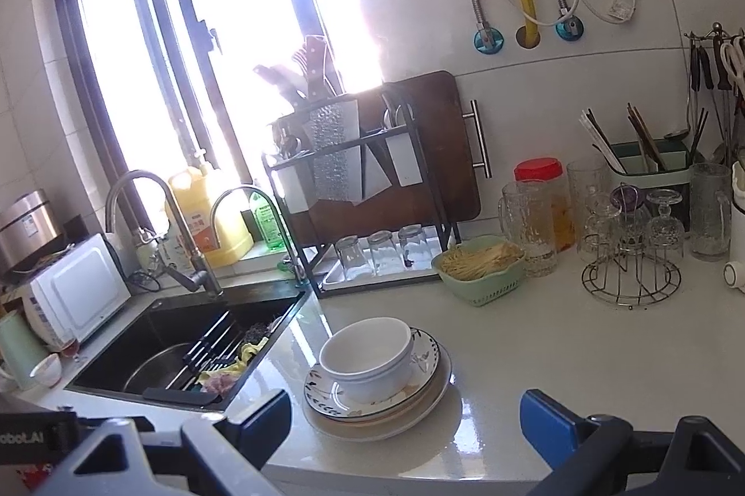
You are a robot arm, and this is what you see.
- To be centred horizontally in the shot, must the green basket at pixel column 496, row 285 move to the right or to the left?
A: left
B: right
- A
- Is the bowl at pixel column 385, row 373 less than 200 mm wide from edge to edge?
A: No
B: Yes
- B
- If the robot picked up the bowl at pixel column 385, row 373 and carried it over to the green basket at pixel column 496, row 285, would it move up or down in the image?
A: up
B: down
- A
